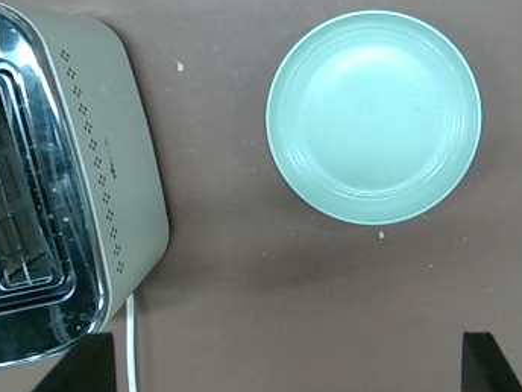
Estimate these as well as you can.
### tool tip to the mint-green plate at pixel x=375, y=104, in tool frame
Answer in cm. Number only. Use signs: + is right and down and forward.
+5.4, -4.4, +39.8

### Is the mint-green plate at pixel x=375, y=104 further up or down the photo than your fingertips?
up

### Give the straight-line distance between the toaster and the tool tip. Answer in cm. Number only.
29.4

